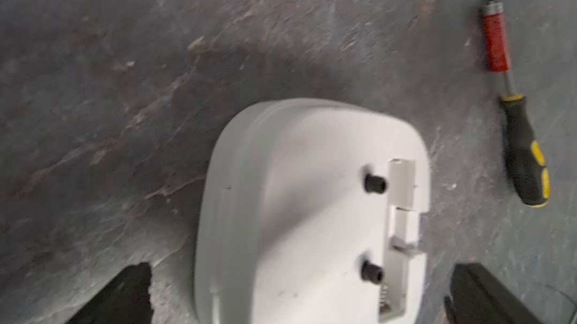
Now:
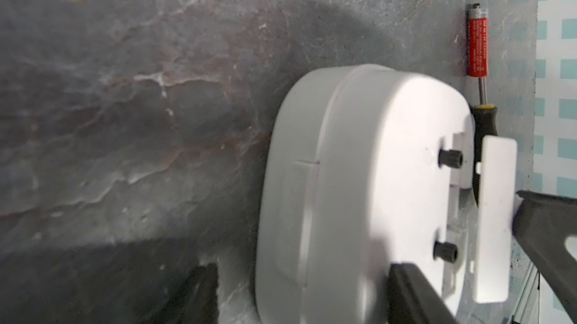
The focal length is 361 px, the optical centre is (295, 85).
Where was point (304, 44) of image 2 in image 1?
hidden
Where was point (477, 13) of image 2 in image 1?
[490, 9]
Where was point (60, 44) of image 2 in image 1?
[93, 193]
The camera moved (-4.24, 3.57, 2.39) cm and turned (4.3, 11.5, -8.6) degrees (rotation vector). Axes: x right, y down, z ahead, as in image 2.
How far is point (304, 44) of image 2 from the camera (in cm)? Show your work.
Match in image 1: hidden, so can't triangulate
Depth ~ 12.8 cm
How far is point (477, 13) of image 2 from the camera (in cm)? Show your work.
Match in image 1: (490, 9)
Lens distortion: small
With the camera's turn undone = (490, 9) rotated by (-4.3, -11.5, 8.6) degrees = (410, 64)
Parallax in x = 410 - 477 = -67 px
Pixels from centre = 410 - 295 = 115 px
Depth = (focal length * move right - pixels from centre * move ahead) / parallax = (361 * (-4.24) - 115 * 2.39) / (-67) = (-1530.64 - 274.85) / (-67) = -1805.49 / (-67) = 26.9 cm
